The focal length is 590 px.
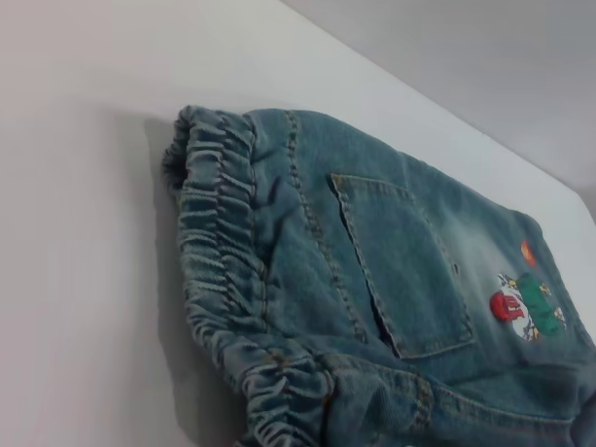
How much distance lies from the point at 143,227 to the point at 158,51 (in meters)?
0.122

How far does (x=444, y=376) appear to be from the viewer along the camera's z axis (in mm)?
383

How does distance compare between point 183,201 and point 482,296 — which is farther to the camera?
point 482,296

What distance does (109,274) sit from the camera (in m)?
0.246

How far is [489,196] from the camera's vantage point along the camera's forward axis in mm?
627

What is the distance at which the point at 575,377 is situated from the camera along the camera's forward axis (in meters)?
0.405

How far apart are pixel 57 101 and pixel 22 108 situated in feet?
0.062

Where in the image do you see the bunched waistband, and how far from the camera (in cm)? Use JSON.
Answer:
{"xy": [229, 282], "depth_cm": 26.4}

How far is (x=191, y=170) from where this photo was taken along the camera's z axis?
10.78 inches

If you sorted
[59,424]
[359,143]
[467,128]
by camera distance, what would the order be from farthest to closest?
[467,128] → [359,143] → [59,424]

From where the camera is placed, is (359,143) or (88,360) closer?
(88,360)

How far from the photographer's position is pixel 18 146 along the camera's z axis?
0.800 feet

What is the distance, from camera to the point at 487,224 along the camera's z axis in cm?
56.3

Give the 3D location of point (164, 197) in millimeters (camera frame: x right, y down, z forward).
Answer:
(-65, -13, 289)

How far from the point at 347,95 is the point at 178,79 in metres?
0.188

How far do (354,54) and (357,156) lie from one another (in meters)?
0.158

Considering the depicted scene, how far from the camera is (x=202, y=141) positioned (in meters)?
0.283

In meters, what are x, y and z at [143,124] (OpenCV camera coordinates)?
(-0.079, -0.050, 0.302)
